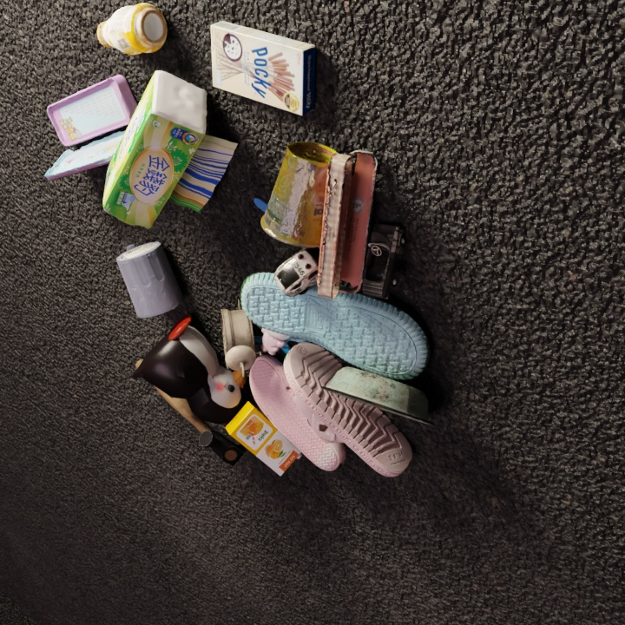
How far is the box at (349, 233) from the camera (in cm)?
97.1
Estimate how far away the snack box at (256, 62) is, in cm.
98.1
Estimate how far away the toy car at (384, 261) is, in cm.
98.4
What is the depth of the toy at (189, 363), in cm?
134.0
